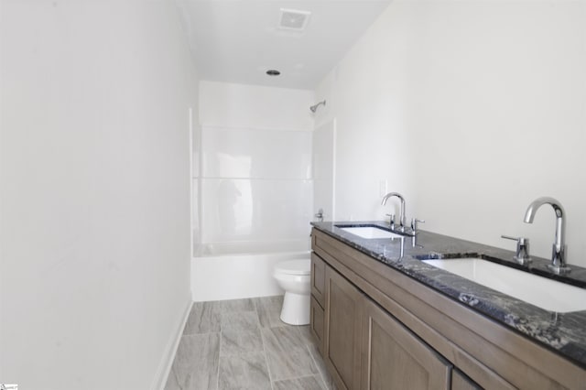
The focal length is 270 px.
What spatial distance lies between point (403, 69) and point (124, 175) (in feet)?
5.51

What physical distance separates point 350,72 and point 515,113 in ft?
5.42

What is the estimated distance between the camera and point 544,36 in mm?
979

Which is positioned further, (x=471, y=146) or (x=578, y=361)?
(x=471, y=146)

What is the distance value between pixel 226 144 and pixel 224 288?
5.67 ft

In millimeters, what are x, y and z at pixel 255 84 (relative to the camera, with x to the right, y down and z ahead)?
(-463, -1377, 3406)

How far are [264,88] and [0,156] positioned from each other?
10.6ft

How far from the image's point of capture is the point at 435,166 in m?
1.48

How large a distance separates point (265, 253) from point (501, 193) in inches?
89.6

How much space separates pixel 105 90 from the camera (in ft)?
2.96

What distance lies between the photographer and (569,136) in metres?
0.91

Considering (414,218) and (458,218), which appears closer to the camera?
(458,218)

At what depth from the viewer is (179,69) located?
211 cm

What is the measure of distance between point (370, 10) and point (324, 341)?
222 cm

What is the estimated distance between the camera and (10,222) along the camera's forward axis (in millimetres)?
534

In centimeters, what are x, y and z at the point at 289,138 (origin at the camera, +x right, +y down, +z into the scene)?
(-4, -75, 364)

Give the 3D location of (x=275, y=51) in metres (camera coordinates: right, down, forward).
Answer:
(-0.17, -1.34, 2.54)

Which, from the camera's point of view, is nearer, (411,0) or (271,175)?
(411,0)

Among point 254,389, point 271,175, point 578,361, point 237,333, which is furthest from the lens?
point 271,175

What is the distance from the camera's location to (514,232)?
1083 mm

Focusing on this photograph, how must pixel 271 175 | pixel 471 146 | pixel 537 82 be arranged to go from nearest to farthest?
pixel 537 82 < pixel 471 146 < pixel 271 175

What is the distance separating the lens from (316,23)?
6.85 ft

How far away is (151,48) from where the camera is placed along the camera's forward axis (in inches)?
55.2
